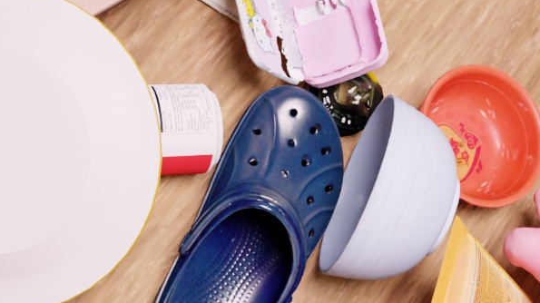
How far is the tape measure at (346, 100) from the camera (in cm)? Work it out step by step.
Edges: (309, 90), (375, 75)
Physical size ~ 5.9 cm
Apparent size = sqrt((375 - 309)**2 + (90 - 75)**2) = 68 px
Focal length ~ 830 px
Distance = focal length * physical size / apparent size = 830 * 5.9 / 68 = 72.0 cm
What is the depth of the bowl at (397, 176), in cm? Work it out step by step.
Edges: (399, 97), (341, 277)
Physical size ~ 14.8 cm
Apparent size = sqrt((399 - 341)**2 + (277 - 97)**2) = 189 px
Distance = focal length * physical size / apparent size = 830 * 14.8 / 189 = 65.0 cm
